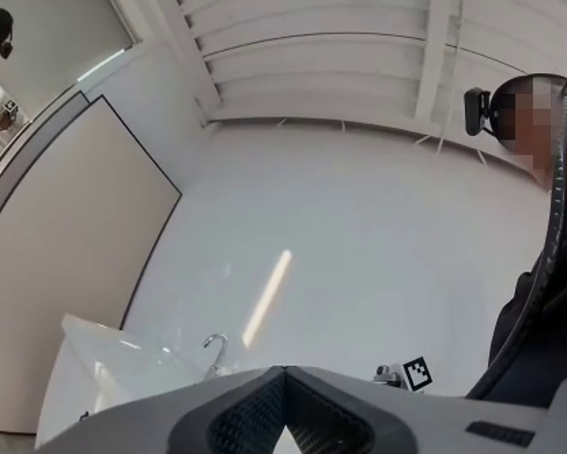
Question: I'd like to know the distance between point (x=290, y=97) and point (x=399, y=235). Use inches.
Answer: 61.2

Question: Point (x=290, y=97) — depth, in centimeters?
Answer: 179.6

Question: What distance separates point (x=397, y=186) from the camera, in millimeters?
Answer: 1219

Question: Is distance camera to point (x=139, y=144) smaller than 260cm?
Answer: Yep

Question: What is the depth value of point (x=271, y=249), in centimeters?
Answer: 112.3

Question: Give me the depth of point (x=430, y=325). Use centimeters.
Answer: 72.2

